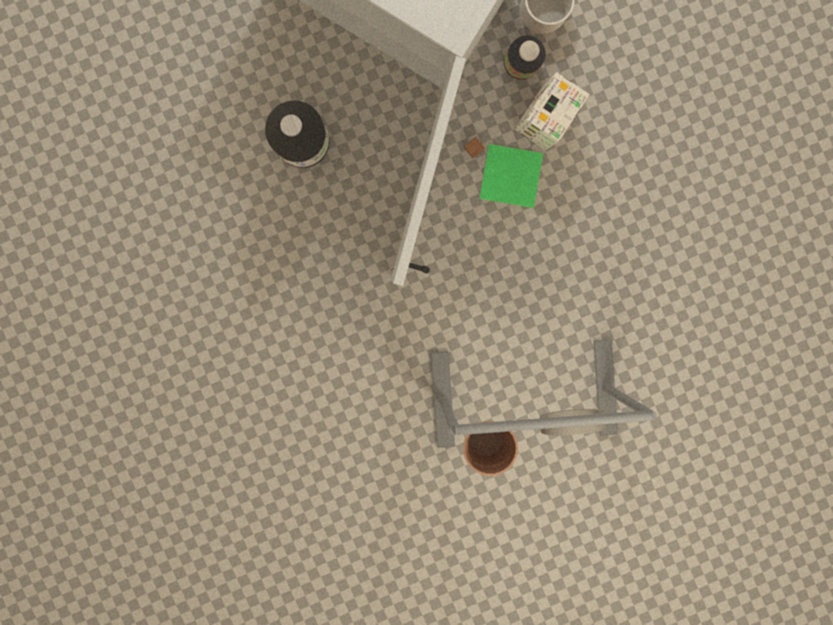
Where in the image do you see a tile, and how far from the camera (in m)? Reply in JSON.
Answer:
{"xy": [511, 176], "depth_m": 2.378}

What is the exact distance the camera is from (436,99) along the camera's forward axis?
7.788ft

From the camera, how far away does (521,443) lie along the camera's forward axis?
7.881 feet

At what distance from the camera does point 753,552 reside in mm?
2420

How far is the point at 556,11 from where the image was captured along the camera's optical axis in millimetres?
2368

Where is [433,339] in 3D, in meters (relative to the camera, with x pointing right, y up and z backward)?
(0.029, -0.046, -2.391)

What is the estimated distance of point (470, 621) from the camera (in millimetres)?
2413

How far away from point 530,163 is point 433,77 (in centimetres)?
21.6

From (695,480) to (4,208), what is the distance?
1240mm

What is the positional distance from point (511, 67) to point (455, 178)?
209mm

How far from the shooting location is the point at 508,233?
2.386m

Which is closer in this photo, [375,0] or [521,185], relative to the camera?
[375,0]

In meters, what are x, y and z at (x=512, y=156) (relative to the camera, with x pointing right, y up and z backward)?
(0.160, 0.259, -2.377)

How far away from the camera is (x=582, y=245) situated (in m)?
2.390

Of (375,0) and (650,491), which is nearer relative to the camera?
(375,0)

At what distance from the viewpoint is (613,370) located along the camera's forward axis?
7.842 ft

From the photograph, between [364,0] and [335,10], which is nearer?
[364,0]

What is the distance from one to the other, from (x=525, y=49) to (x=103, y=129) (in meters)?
0.709
